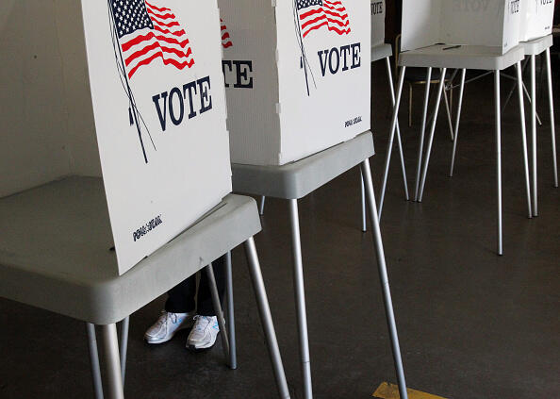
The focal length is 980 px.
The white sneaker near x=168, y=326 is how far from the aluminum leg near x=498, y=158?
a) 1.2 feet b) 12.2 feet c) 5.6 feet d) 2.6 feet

c

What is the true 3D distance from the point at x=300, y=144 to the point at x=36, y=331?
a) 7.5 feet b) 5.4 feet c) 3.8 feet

b

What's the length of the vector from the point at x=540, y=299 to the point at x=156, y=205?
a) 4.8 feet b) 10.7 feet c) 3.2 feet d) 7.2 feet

d

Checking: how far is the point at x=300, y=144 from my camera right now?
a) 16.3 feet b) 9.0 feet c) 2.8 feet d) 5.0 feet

b

